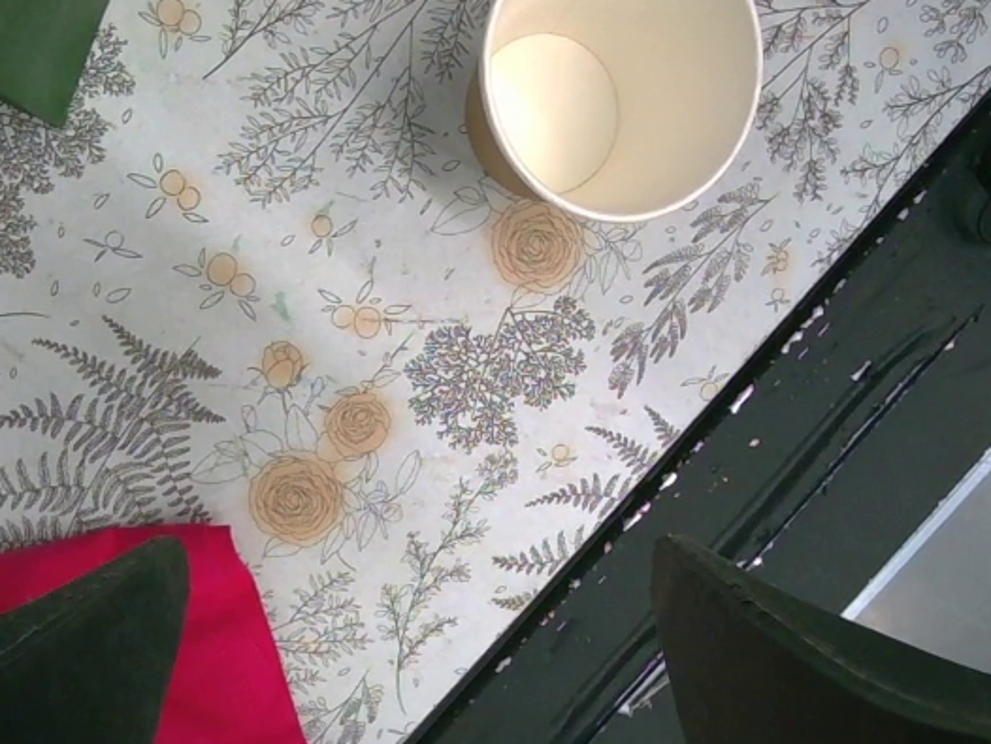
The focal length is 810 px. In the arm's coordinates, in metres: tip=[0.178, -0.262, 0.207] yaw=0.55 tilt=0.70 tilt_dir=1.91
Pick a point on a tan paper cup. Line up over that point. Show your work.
Tan paper cup: pixel (611, 104)
Spot straight below the gripper: (347, 398)
Gap right in the image: about 0.106 m
Gap up in the image: about 0.117 m
Image right, in the arm's axes = (cos(yaw), sin(yaw)) = (cos(0.55), sin(0.55)) = (0.853, 0.523)
Image up, in the arm's axes = (-sin(yaw), cos(yaw)) = (-0.523, 0.853)
Move = gap right * image right + gap up * image up = 0.106 * (0.853, 0.523) + 0.117 * (-0.523, 0.853) = (0.029, 0.155) m
Goal = tip + move = (0.178, -0.262) + (0.029, 0.155) = (0.207, -0.107) m
Distance to move = sqrt(0.029^2 + 0.155^2) = 0.158 m
Lined up before the move (within 0.02 m)? 0.158 >= 0.02, so no
